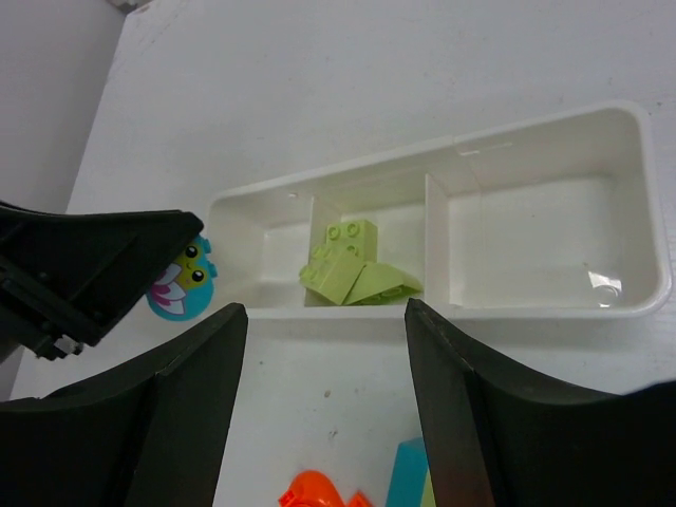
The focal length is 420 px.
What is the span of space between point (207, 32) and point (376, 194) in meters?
0.388

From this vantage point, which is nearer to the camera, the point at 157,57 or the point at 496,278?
the point at 496,278

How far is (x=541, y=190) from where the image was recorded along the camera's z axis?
25.0 centimetres

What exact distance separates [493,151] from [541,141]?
0.078 feet

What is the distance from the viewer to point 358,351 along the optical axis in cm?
29.5

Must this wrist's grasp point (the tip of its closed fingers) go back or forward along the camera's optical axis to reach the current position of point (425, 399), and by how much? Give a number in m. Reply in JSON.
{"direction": "back", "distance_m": 0.032}

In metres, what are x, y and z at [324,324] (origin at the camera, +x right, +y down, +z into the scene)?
(-0.011, 0.052, 0.316)

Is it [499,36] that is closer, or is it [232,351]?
[232,351]

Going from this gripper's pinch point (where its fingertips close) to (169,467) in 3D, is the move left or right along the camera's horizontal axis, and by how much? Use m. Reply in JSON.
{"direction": "left", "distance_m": 0.029}

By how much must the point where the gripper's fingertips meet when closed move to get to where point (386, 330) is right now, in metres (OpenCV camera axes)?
(0.037, 0.031, 0.138)

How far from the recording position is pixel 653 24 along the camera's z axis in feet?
0.789

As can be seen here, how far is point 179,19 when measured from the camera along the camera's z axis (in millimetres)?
576

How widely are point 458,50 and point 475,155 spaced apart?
0.126m

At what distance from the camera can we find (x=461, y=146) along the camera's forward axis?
0.224 m

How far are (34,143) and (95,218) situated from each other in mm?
587

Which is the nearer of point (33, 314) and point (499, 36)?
point (33, 314)

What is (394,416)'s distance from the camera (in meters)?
0.269

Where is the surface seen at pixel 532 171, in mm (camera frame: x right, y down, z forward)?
(112, -49, 241)

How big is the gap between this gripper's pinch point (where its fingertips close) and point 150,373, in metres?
0.072

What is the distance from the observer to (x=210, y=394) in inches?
4.28

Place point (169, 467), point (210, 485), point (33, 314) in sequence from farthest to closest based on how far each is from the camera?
point (33, 314) → point (210, 485) → point (169, 467)

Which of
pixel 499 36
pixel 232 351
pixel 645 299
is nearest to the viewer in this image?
pixel 232 351

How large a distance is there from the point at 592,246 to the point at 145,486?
237mm

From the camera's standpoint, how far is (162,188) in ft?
1.604

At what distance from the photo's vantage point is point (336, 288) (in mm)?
256

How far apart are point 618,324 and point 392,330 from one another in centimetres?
13.0

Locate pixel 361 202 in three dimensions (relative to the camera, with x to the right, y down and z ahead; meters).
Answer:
(0.016, -0.039, 0.299)
